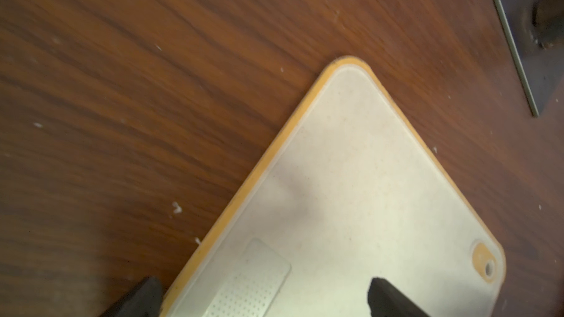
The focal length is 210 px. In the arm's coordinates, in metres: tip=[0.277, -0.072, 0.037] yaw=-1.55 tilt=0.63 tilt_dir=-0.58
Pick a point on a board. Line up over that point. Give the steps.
Board: at (354, 170)
Going straight down, the gripper lands at: (250, 260)
Gap right in the image ≈ 0.070 m
Gap up in the image ≈ 0.045 m
Image right, in the arm's axes = (cos(yaw), sin(yaw)) = (cos(-1.55), sin(-1.55)) = (0.021, -1.000)
Image up, in the arm's axes = (-sin(yaw), cos(yaw)) = (1.000, 0.021)
Move = gap right × image right + gap up × image up = 0.070 × (0.021, -1.000) + 0.045 × (1.000, 0.021) = (0.046, -0.069) m
New position = tip + move = (0.277, -0.072) + (0.046, -0.069) = (0.323, -0.141) m
Length of the move = √(0.046² + (-0.069)²) = 0.083 m
Lined up to begin with (within 0.02 m)? 0.083 ≥ 0.02, so no
